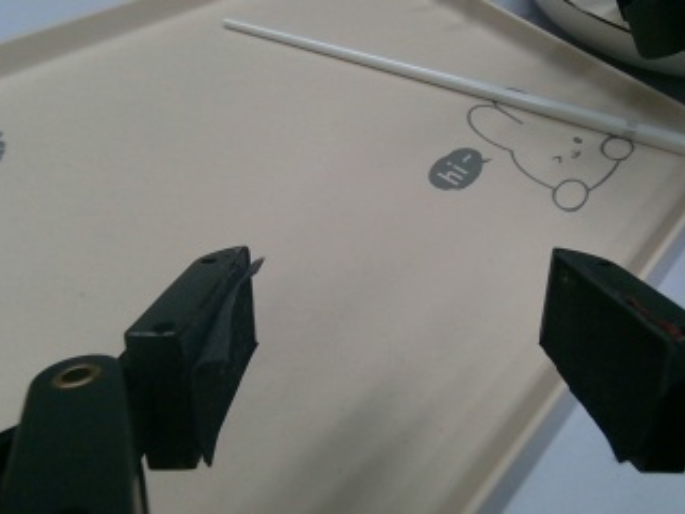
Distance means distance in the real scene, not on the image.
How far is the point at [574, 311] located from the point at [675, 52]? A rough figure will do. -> 15 cm
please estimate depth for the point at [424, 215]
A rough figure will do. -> 19 cm
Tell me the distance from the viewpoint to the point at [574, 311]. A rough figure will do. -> 9 cm
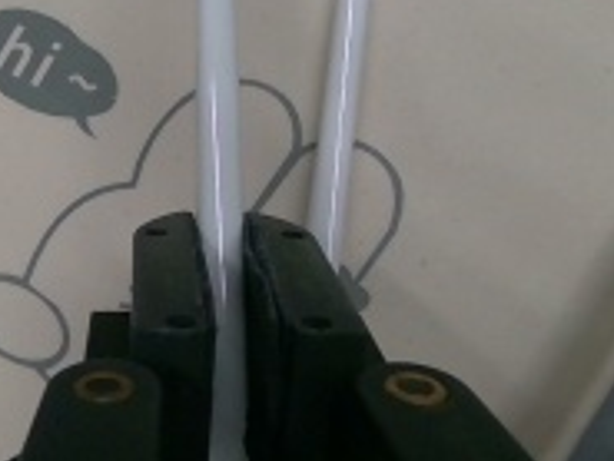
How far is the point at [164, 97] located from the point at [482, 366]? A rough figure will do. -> 8 cm
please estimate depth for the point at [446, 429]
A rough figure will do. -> 7 cm
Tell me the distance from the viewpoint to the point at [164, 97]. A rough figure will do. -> 14 cm
